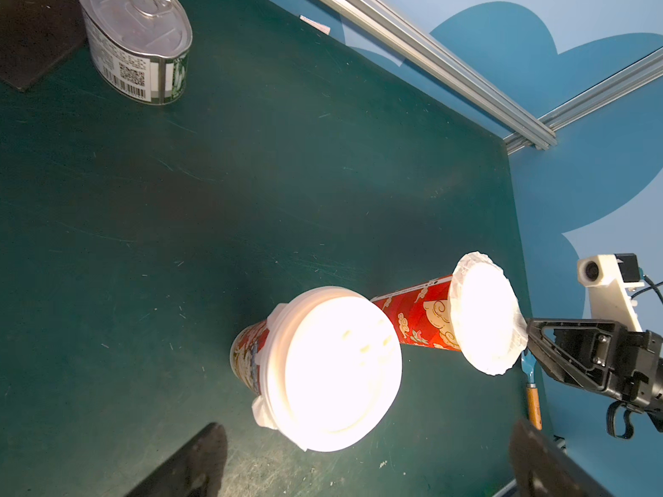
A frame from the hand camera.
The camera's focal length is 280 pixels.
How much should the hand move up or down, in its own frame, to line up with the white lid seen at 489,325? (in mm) 83 mm down.
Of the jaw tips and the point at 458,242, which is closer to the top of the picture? The point at 458,242.
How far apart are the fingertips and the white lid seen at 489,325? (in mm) Roughly 209 mm.
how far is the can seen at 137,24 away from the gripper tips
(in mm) Roughly 326 mm.
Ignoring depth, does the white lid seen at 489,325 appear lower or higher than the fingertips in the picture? Higher.
